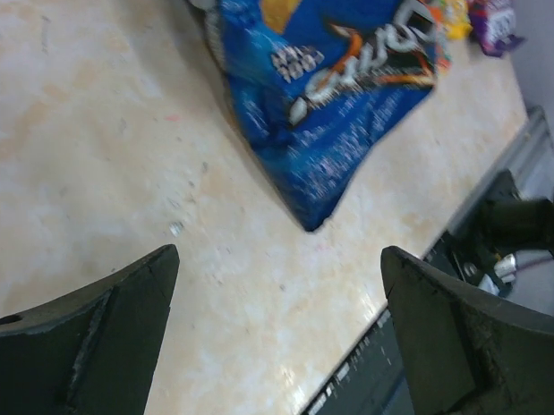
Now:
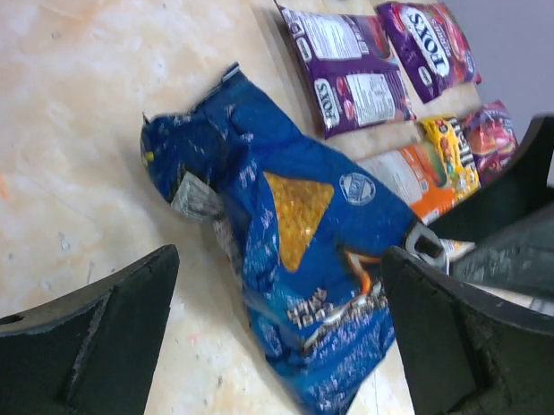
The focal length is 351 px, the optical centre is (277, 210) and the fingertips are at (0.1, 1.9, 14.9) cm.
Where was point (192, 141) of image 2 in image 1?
out of view
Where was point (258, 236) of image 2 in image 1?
out of view
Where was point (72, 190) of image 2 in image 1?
out of view
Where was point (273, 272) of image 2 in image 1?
[255, 13]
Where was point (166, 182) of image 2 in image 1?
out of view
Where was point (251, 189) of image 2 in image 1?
out of view
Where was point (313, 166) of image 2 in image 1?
out of view
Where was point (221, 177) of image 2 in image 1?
out of view
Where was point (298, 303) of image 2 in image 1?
[283, 46]
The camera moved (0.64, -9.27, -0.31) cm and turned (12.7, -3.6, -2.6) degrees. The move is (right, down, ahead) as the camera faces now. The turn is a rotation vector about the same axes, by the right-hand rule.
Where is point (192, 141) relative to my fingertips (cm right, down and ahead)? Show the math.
Same point in image 1: out of view, so can't triangulate
Depth by eye ≈ 19.6 cm
Right of the camera = (x - centre x) · depth / focal length = (192 - 277) · 19.6 / 351 = -4.7 cm
Down from the camera = (y - centre y) · depth / focal length = (141 - 210) · 19.6 / 351 = -3.9 cm
From the fingertips = (right, down, depth) - fingertips = (-4.7, -3.9, 19.6) - (0.1, 1.9, 14.9) = (-4.8, -5.8, 4.7) cm
Would closing now pinch that exact spot? no
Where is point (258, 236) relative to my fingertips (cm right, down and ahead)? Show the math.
Same point in image 1: out of view, so can't triangulate
Depth by eye ≈ 19.1 cm
Right of the camera = (x - centre x) · depth / focal length = (258 - 277) · 19.1 / 351 = -1.0 cm
Down from the camera = (y - centre y) · depth / focal length = (236 - 210) · 19.1 / 351 = 1.4 cm
From the fingertips = (right, down, depth) - fingertips = (-1.0, 1.4, 19.1) - (0.1, 1.9, 14.9) = (-1.1, -0.5, 4.2) cm
Would closing now pinch that exact spot? no
